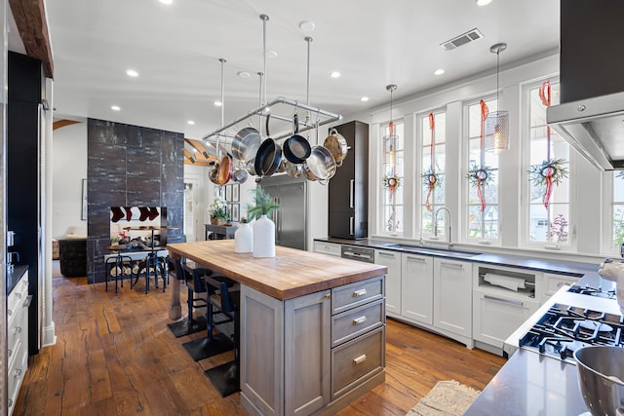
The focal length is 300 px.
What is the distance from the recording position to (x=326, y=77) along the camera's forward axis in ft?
11.8

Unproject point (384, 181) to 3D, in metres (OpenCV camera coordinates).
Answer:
(1.07, -0.39, 4.50)

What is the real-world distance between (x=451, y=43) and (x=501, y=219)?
190cm

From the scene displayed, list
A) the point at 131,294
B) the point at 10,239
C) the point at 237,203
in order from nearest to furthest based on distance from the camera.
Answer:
the point at 10,239, the point at 131,294, the point at 237,203

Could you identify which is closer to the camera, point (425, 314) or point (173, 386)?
point (173, 386)

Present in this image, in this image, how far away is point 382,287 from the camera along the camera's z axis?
228 cm

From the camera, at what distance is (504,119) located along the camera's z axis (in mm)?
2664

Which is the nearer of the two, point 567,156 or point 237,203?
point 567,156

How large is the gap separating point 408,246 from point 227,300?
244 cm

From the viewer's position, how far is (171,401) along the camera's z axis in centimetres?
212

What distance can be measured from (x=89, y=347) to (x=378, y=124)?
4.43m

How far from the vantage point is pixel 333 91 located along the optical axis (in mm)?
4039

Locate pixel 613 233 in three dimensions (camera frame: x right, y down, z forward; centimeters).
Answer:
(263, 22, 266)

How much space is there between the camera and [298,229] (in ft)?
16.9

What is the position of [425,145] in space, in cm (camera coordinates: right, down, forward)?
(152, -83, 408)

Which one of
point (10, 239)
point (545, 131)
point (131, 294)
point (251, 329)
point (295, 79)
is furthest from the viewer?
point (131, 294)

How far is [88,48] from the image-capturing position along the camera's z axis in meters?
2.96

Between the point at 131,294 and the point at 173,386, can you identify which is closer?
the point at 173,386

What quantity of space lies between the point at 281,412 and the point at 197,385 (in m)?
0.94

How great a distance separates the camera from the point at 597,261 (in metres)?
2.72

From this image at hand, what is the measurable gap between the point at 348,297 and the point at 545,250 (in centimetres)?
227

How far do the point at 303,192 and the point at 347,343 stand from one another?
129 inches

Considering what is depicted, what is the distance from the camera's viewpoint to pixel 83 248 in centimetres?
597
